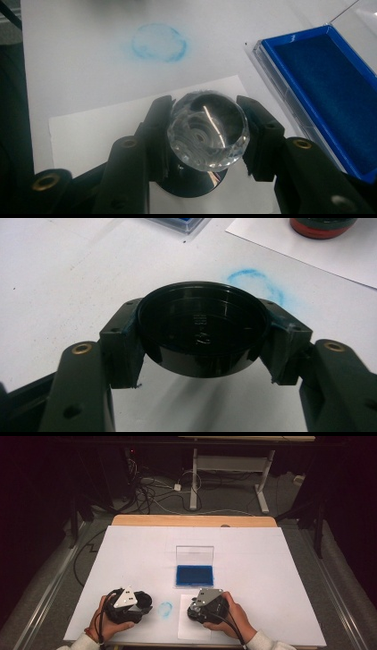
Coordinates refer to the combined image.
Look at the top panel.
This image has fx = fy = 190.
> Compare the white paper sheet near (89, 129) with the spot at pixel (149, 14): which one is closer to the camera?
The white paper sheet near (89, 129) is in front.
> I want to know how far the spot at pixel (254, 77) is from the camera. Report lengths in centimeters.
17.1 centimeters, roughly.
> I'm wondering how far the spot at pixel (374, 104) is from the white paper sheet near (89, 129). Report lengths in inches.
I'd say 8.8 inches.
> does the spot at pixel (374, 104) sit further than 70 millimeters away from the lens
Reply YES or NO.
YES.
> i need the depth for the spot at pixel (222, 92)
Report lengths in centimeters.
Around 16.0 centimeters.
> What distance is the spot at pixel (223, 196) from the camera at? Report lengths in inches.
About 5.0 inches.
